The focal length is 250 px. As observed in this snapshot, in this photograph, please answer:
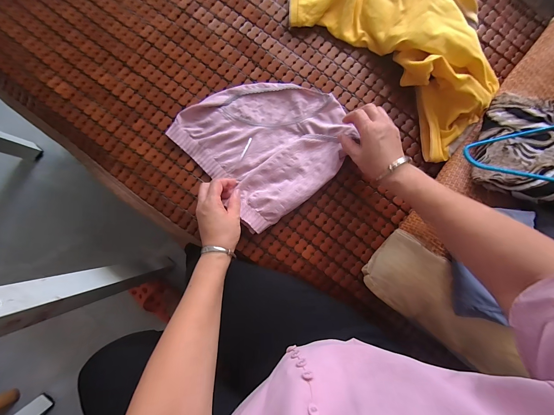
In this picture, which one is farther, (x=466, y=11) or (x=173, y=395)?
(x=466, y=11)

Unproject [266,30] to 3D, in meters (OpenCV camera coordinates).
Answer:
(-0.020, -0.336, 0.475)

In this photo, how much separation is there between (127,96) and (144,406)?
0.47 metres

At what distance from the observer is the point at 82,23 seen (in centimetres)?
47.1

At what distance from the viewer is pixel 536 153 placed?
1.160 feet

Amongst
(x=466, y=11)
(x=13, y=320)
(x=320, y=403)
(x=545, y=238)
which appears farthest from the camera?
(x=466, y=11)

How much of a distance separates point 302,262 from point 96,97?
1.571ft

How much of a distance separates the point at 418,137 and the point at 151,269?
29.02 inches

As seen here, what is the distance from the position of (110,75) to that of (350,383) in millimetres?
605

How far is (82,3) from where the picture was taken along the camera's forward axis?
1.550ft

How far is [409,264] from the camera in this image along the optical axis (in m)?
0.39

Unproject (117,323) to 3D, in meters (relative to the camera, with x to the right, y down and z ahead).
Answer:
(-0.555, 0.404, 0.871)

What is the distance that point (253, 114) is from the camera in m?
0.46

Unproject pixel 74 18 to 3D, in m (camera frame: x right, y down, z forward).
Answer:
(-0.380, -0.355, 0.470)

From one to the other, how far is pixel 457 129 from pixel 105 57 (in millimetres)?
652

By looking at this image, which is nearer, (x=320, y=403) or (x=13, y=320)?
(x=320, y=403)

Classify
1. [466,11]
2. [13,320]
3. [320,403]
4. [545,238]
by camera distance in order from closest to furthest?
[320,403], [545,238], [13,320], [466,11]

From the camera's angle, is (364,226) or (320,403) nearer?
(320,403)

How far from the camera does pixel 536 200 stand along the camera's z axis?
36.1 cm

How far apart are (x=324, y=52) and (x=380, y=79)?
0.386 feet

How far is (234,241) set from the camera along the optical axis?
1.239ft

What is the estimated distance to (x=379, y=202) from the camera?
458mm

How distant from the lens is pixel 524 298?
0.24 metres
